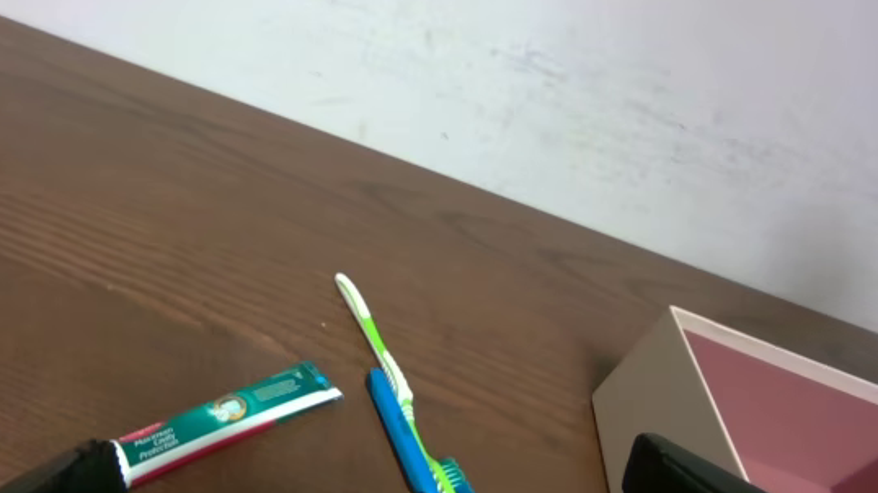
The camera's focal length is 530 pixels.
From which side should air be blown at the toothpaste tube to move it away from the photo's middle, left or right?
right
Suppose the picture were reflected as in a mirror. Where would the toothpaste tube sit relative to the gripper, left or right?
right
